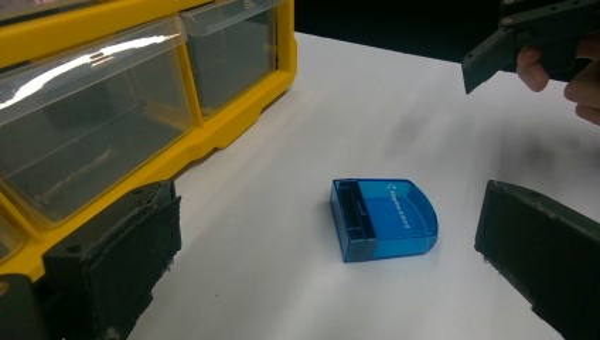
In camera coordinates, the organiser at (234,112) has a depth of 255 mm.
Point (174,288) appears at a camera distance of 167 mm.
As for the case at (382,217) and point (164,247), the farther away is the case at (382,217).
Of point (40,272) and point (156,122), the one nearer the lens is point (40,272).
Measured from the camera, point (442,269) is 180 mm away.
